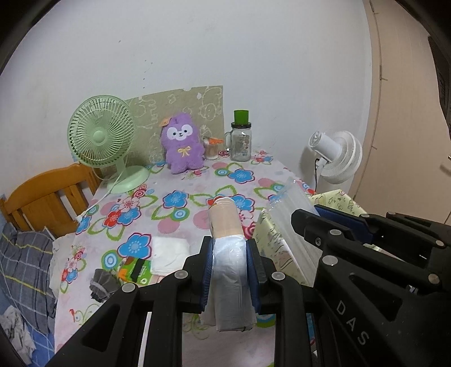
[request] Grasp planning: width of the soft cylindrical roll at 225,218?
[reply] 2.3cm
